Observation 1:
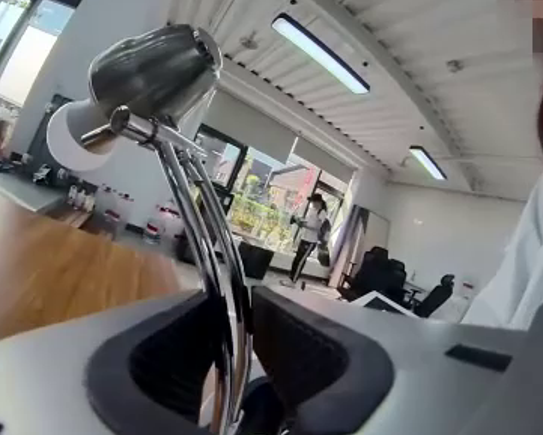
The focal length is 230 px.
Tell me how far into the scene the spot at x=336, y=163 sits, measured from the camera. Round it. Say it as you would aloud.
four hundred ninety-three centimetres
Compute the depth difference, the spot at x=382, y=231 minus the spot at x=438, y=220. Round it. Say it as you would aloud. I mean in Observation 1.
sixty-five centimetres
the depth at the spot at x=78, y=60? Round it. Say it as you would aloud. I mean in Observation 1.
one hundred ninety-three centimetres
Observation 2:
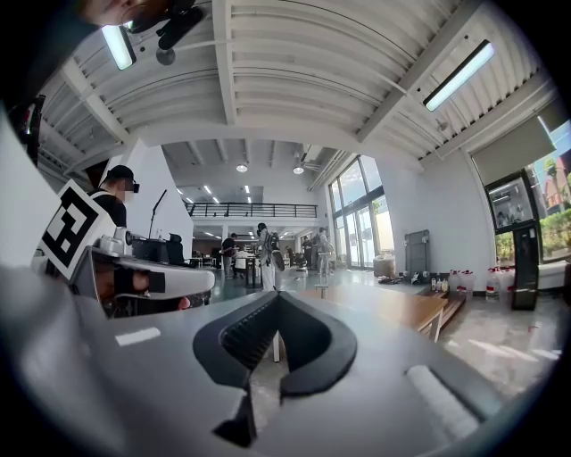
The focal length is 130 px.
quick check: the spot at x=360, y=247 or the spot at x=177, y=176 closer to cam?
the spot at x=360, y=247
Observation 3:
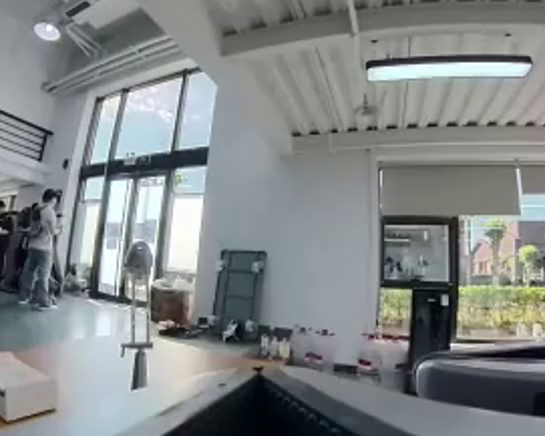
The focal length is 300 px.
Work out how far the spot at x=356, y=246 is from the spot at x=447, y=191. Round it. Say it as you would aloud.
one hundred thirty-nine centimetres
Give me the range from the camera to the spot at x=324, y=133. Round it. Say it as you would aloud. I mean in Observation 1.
four hundred nineteen centimetres
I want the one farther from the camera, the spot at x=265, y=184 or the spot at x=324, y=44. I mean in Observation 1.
the spot at x=265, y=184
